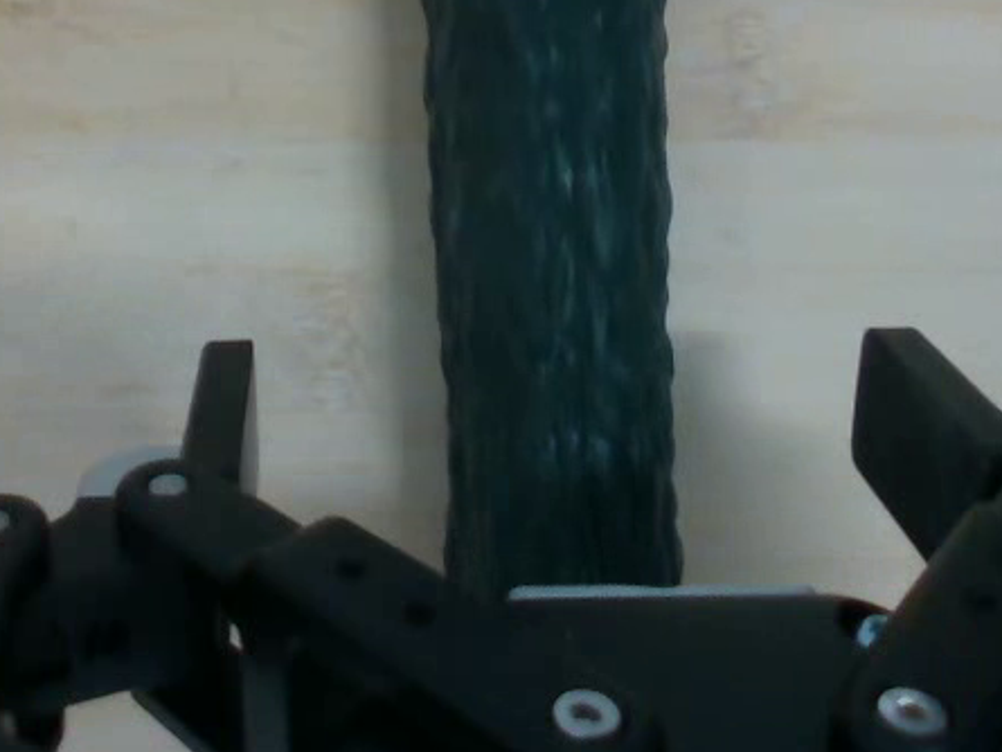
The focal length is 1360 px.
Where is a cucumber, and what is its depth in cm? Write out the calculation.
Location: (552, 181)
Endpoints: (428, 139), (664, 127)
Size in pixels = √((664 - 428)² + (139 - 127)²) = 236 px
Physical size ≈ 3.6 cm
Depth = focal length · physical size / size in pixels = 1360 · 3.6 / 236 = 20.7 cm
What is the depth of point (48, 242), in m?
0.24
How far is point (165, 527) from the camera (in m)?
0.13
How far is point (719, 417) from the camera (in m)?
0.23
